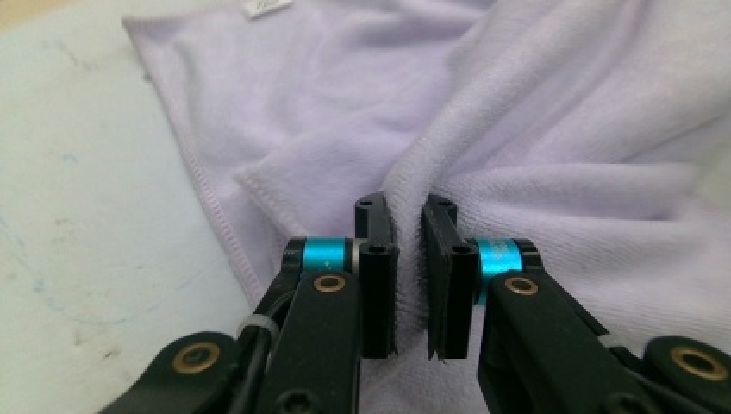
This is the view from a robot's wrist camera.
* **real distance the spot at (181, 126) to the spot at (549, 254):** 176mm
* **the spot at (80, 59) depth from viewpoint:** 210mm
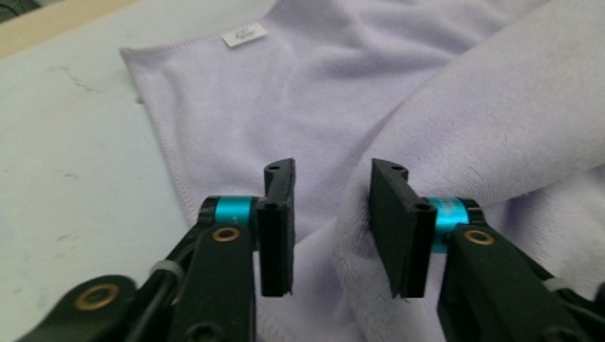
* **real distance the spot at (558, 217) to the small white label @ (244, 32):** 225mm
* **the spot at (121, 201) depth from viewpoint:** 159mm
